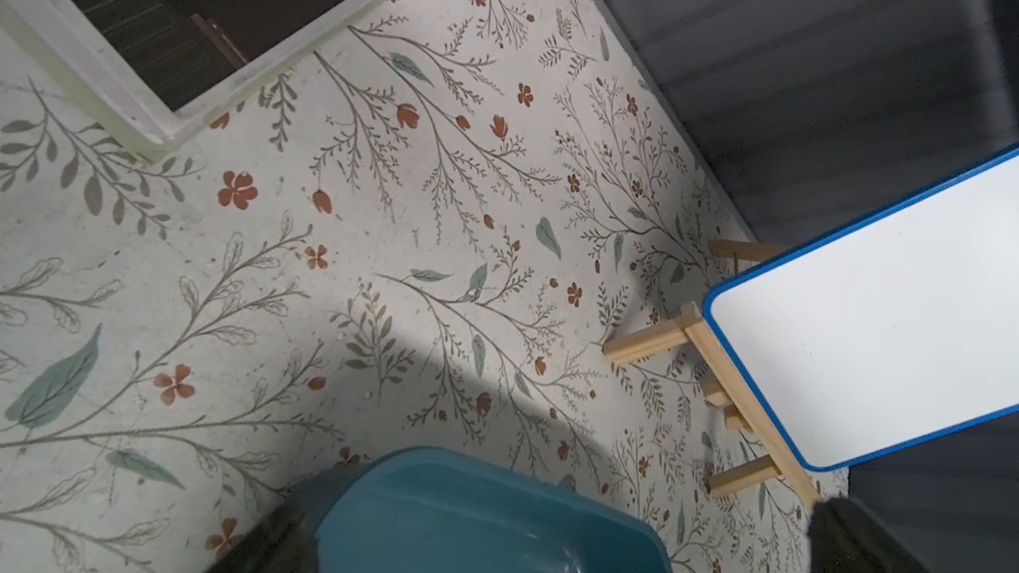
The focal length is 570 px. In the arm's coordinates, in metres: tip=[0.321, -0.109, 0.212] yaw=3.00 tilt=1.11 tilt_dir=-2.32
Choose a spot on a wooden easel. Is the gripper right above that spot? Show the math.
Wooden easel: pixel (740, 399)
Where the gripper would land: (174, 475)
Offset right in the image: about 0.320 m
Offset up in the image: about 0.032 m
Image right, in the arm's axes = (cos(yaw), sin(yaw)) = (cos(3.00), sin(3.00)) = (-0.990, 0.141)
Image up, in the arm's axes = (-sin(yaw), cos(yaw)) = (-0.141, -0.990)
Move = offset right * image right + offset up * image up = 0.320 * (-0.990, 0.141) + 0.032 * (-0.141, -0.990) = (-0.321, 0.013) m
New position = tip + move = (0.321, -0.109) + (-0.321, 0.013) = (0.000, -0.096) m
Distance to move = sqrt((-0.321)^2 + 0.013^2) = 0.321 m
Lined up (within 0.02 m)? 0.321 >= 0.02, so no
